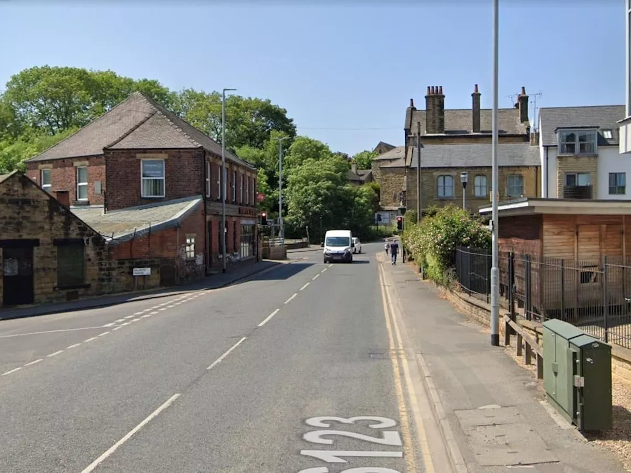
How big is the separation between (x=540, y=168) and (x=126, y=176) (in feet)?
105

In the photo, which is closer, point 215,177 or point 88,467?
point 88,467

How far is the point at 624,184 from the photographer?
47.7 meters

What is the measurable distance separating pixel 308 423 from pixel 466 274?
43.1ft

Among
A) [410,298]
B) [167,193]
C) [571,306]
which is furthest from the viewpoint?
[167,193]

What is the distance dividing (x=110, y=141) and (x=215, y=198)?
695 cm

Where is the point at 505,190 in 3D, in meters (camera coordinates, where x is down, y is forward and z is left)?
(-3.66, 52.60, -15.09)

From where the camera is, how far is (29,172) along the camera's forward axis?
40.7m

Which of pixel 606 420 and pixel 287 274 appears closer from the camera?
pixel 606 420

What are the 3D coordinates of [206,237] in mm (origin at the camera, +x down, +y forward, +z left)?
(61, 35781, 5977)

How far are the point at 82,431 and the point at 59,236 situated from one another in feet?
62.1

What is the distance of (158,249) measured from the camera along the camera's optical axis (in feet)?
98.2

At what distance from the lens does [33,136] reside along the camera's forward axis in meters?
67.9

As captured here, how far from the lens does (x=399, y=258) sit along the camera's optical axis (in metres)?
53.6

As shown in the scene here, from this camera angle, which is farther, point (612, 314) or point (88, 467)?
point (612, 314)

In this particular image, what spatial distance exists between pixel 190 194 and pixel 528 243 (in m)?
21.1

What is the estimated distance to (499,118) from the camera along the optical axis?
72.8 meters

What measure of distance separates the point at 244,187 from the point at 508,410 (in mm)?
39270

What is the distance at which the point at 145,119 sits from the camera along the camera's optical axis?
127ft

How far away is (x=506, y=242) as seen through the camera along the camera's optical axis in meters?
20.8

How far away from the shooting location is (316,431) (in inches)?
320

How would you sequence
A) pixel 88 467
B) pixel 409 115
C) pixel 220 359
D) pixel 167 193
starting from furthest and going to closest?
pixel 409 115 → pixel 167 193 → pixel 220 359 → pixel 88 467

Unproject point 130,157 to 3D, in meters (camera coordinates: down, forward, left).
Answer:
(-4.33, 35.66, 10.12)
